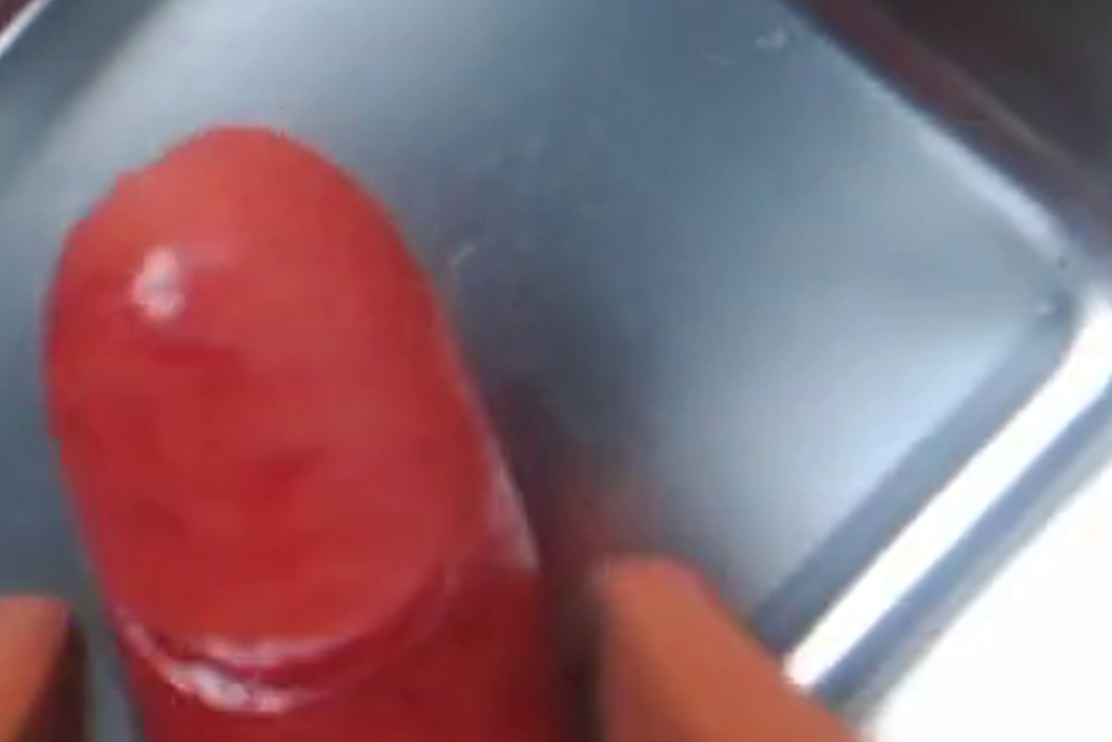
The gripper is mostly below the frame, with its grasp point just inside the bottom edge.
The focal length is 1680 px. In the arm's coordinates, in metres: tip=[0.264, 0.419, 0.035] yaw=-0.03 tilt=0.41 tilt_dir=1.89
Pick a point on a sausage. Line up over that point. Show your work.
Sausage: pixel (285, 504)
Going straight down, the gripper lands at: (353, 731)
Offset right in the picture ≈ -0.002 m
Offset up in the picture ≈ 0.019 m
Picture right, in the arm's axes = (cos(yaw), sin(yaw)) = (cos(-0.03), sin(-0.03)) = (1.000, -0.030)
Picture up, in the arm's axes = (-sin(yaw), cos(yaw)) = (0.030, 1.000)
Move = offset right × picture right + offset up × picture up = -0.002 × (1.000, -0.030) + 0.019 × (0.030, 1.000) = (-0.001, 0.019) m
Goal = tip + move = (0.264, 0.419) + (-0.001, 0.019) = (0.263, 0.438) m
Distance to move = √((-0.001)² + 0.019²) = 0.019 m
Lined up before the move (within 0.02 m)? 0.019 < 0.02, so yes
